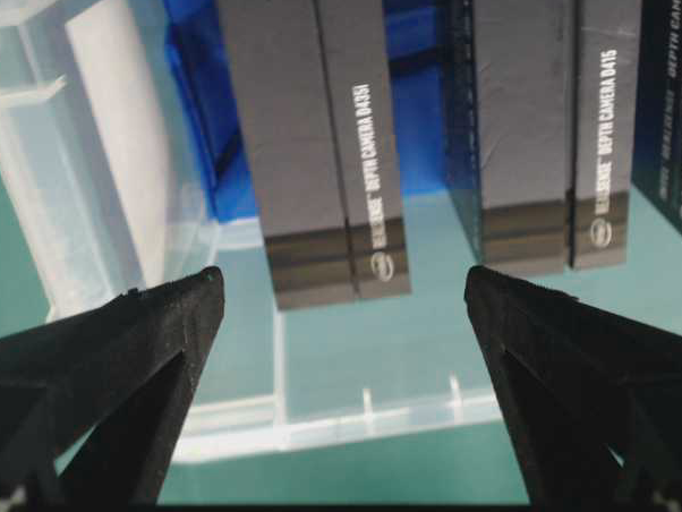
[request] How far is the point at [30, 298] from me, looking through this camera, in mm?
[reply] I'd estimate 392 mm.
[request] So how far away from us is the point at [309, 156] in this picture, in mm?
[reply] Looks like 248 mm.
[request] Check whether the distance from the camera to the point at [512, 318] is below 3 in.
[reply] no
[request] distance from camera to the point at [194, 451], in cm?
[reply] Approximately 24.2 cm.
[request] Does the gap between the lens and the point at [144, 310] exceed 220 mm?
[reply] no
